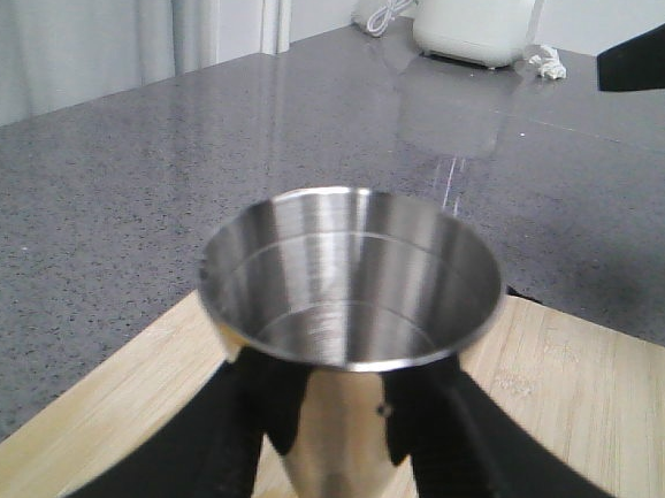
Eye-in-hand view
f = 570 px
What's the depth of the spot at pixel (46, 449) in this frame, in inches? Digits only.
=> 9.5
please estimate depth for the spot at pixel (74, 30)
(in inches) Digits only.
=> 23.3
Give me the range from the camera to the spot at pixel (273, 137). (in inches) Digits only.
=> 23.9
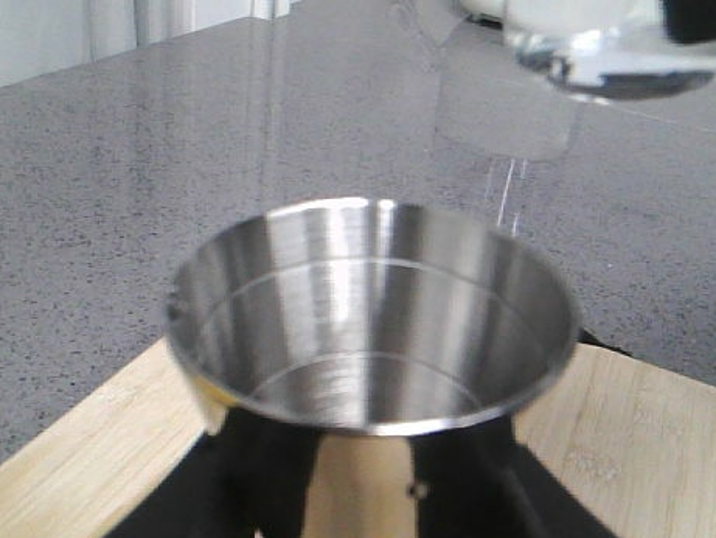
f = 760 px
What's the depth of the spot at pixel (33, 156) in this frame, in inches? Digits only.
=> 20.2
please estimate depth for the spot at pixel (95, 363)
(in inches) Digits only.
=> 13.7
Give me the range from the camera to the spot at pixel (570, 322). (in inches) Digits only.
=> 3.4
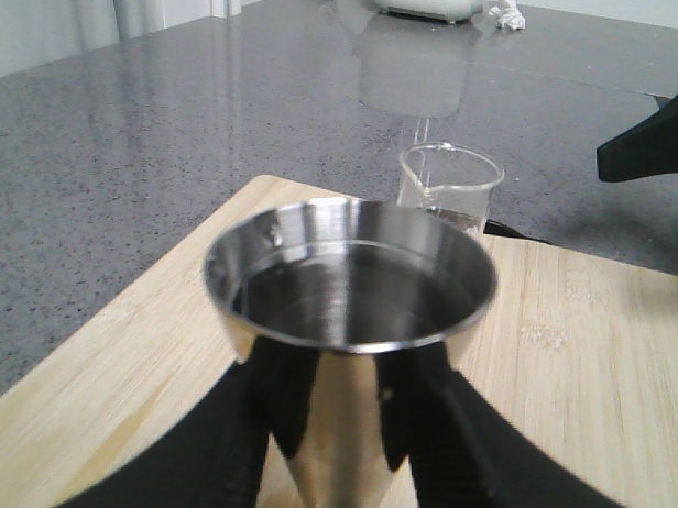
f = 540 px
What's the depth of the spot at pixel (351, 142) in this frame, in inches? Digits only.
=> 18.4
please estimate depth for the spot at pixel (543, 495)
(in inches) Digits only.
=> 2.6
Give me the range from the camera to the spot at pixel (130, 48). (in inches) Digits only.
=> 24.7
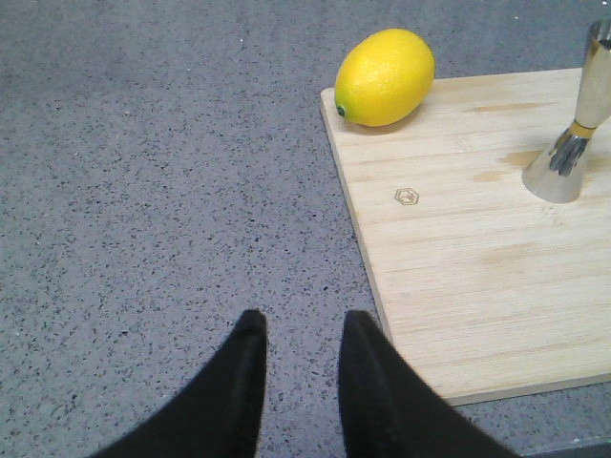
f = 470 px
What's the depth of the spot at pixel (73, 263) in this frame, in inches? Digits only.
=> 12.6
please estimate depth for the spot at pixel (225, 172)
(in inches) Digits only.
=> 14.8
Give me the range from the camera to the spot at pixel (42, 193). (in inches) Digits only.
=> 14.2
